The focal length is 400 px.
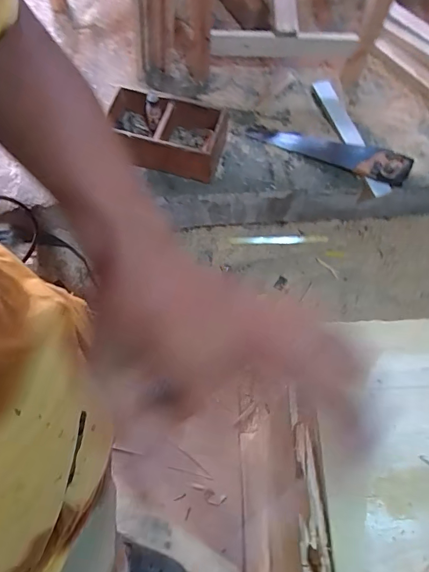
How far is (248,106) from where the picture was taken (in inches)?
50.87

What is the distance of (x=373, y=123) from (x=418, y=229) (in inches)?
16.32

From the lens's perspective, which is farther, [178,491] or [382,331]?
[178,491]

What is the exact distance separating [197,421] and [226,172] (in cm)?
76.1

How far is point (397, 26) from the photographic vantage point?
1255 mm

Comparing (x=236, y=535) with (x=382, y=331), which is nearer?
(x=382, y=331)

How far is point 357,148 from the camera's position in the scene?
119.0 centimetres

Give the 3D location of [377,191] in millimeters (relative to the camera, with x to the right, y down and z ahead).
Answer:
(476, -277, 1146)

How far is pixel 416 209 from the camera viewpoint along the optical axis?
133.7cm

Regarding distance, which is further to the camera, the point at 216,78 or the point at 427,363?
the point at 216,78

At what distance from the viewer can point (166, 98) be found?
1.137 m

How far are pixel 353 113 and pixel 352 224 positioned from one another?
0.384 m

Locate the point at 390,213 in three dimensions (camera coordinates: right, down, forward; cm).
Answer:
(63.6, -26.4, 141.9)

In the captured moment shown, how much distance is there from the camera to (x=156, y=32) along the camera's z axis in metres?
1.241

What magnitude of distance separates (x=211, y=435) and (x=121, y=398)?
1.097 meters

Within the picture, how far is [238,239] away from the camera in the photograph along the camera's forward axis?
1459 mm

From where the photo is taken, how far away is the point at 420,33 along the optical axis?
125.0 cm

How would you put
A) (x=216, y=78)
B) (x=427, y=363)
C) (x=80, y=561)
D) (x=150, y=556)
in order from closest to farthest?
(x=427, y=363)
(x=80, y=561)
(x=150, y=556)
(x=216, y=78)

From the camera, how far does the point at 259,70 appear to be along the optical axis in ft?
4.243

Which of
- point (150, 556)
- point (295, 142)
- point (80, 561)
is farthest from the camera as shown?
point (295, 142)

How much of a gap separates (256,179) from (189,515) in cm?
99.3

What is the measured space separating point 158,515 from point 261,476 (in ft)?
1.001

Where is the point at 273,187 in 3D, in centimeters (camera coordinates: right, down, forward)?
(17.8, -29.7, 118.6)
